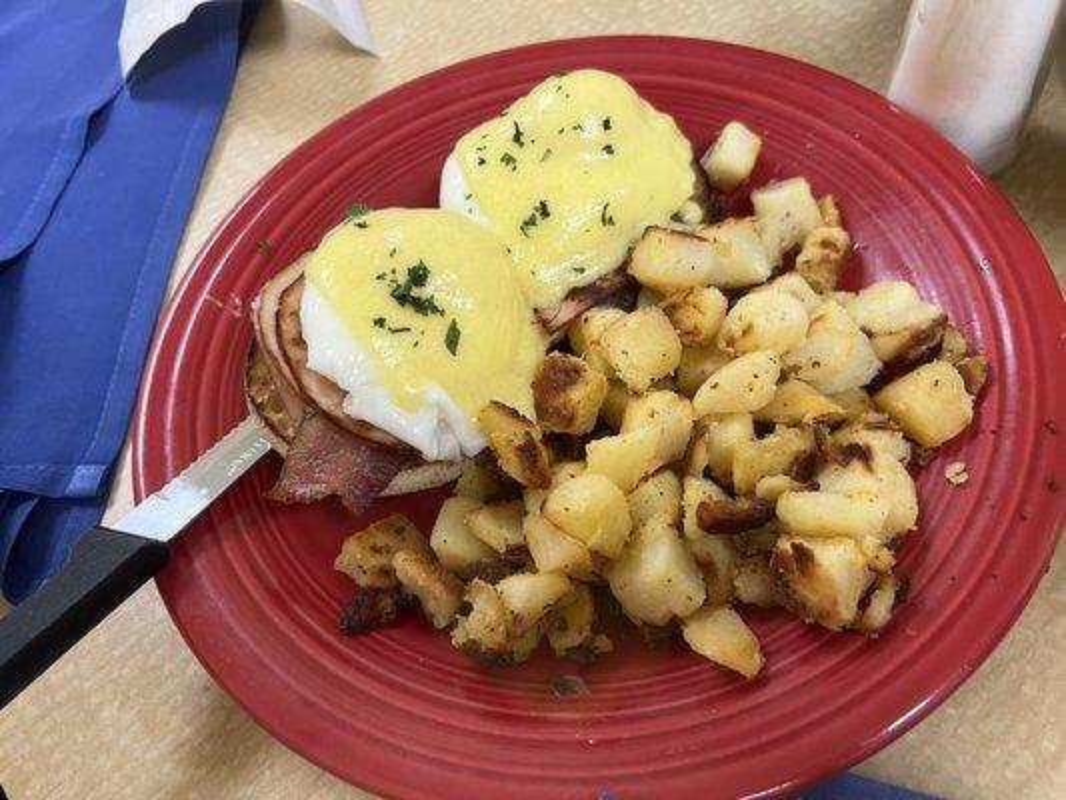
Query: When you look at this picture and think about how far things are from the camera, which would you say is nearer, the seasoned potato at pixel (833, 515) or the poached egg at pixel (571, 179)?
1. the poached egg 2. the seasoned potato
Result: 2
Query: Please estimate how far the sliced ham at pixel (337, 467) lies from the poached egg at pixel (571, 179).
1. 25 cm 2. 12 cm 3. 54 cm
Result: 2
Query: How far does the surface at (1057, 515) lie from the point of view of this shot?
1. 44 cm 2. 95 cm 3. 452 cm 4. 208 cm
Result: 1
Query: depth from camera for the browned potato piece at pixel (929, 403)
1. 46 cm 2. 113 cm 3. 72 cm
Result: 1
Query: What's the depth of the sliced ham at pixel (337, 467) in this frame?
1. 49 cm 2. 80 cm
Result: 1
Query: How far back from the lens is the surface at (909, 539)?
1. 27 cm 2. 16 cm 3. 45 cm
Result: 3
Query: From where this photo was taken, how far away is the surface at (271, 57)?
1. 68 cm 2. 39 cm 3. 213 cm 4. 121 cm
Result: 1
